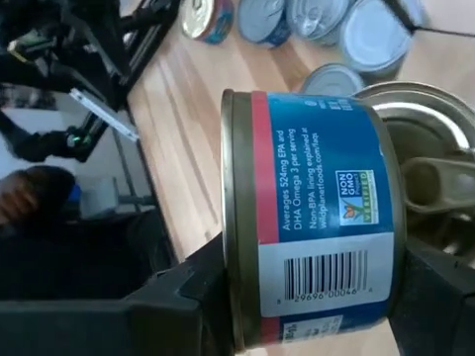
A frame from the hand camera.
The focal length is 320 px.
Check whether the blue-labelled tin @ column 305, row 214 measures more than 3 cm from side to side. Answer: yes
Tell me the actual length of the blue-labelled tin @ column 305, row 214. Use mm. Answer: approx. 67 mm
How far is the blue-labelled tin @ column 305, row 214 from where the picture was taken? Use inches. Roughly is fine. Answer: approx. 3 in
